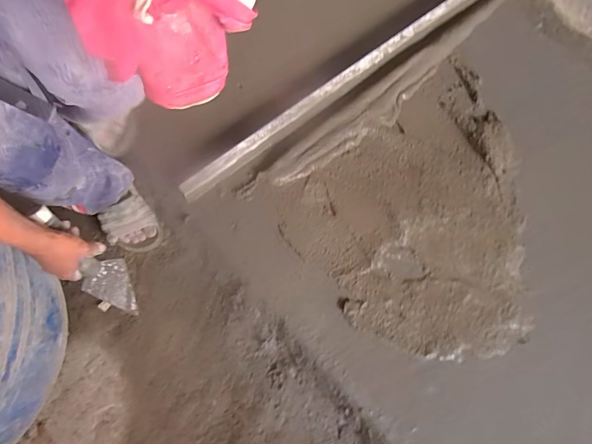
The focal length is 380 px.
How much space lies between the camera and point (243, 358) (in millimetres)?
815

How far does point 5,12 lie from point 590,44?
1.564m

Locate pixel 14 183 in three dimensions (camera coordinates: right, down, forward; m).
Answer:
(-0.380, -0.052, 0.470)

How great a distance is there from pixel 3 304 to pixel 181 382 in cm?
41.6

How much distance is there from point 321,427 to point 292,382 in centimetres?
10.1

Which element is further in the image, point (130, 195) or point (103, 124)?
point (130, 195)

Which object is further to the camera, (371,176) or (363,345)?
(371,176)

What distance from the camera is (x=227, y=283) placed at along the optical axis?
82.9 cm

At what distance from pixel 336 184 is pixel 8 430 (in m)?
0.756

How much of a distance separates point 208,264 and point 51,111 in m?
0.461

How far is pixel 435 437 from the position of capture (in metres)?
0.766

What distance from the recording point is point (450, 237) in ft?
2.912

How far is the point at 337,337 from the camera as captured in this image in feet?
2.594

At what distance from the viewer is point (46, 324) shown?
1.866 feet

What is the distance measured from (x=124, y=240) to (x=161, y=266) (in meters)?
0.106

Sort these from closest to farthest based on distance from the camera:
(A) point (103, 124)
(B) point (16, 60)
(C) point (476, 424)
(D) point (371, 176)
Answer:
1. (B) point (16, 60)
2. (A) point (103, 124)
3. (C) point (476, 424)
4. (D) point (371, 176)

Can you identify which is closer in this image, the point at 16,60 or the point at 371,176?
the point at 16,60

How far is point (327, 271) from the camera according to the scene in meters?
0.832

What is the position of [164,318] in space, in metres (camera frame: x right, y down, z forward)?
(-0.291, 0.214, 0.814)

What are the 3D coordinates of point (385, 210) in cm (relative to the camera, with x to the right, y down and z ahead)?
(19.2, -2.6, 88.6)

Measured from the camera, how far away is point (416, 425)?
768 mm

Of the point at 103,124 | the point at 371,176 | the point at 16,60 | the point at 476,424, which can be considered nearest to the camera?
the point at 16,60

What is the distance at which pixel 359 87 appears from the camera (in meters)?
1.017
